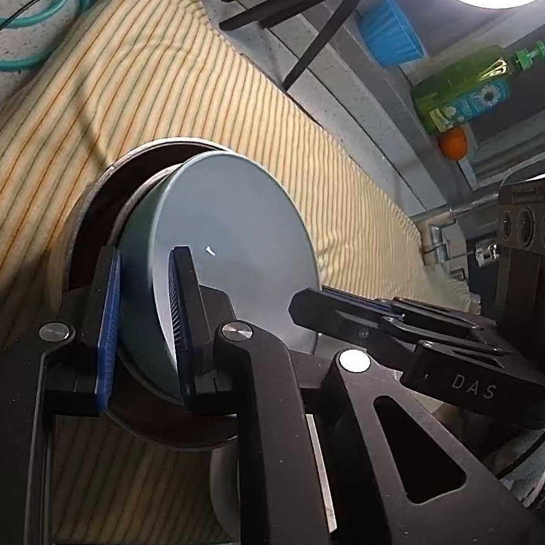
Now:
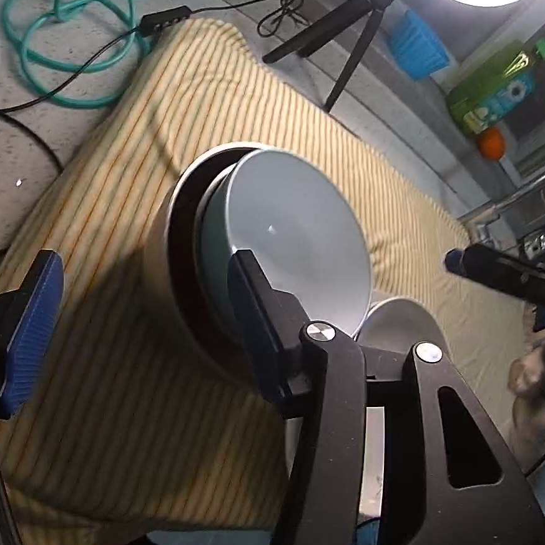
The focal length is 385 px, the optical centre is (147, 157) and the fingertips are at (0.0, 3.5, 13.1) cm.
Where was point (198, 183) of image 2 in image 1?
[130, 177]
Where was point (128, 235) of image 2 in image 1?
[37, 233]
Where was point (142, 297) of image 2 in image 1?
[47, 311]
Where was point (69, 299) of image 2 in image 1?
out of view
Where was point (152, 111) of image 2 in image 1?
[79, 80]
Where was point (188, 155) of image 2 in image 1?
[118, 136]
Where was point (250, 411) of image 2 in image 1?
[173, 436]
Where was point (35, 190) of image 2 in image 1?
out of view
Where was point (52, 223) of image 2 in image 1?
out of view
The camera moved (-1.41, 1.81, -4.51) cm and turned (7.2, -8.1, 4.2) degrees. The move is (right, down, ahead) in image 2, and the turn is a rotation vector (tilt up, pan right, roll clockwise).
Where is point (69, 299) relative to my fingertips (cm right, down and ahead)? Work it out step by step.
In image 1: out of view, so can't triangulate
Estimated depth ≈ 19.6 cm
Right of the camera ≈ -4.2 cm
Down from the camera ≈ 7.7 cm
From the fingertips = (right, down, depth) - fingertips = (-4.2, 7.7, 19.6) - (0.0, 3.5, 13.1) = (-4.2, 4.2, 6.5) cm
Is that point where the fingertips would close? no
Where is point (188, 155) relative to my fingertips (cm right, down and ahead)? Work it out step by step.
In image 1: (118, 136)
Lens distortion: small
With the camera's turn undone = (118, 136) rotated by (-7.2, 8.1, -4.2) degrees = (173, 185)
Shift in y = 185 - 155 = 30 px
Pixels from centre = 185 - 157 = 28 px
Depth = (focal length * move down - pixels from centre * move ahead) / shift = (385 * 1.81 - 28 * (-4.51)) / 30 = (696.85 - (-126.28)) / 30 = 823.13 / 30 = 27.4 cm
Right of the camera = (x - centre x) * depth / focal length = (188 - 147) * 27.4 / 385 = 2.9 cm
Down from the camera = (y - centre y) * depth / focal length = (155 - 157) * 27.4 / 385 = -0.1 cm
From the fingertips = (right, down, depth) - fingertips = (2.9, -0.1, 27.4) - (0.0, 3.5, 13.1) = (2.9, -3.6, 14.3) cm
Is that point where the fingertips would close? no
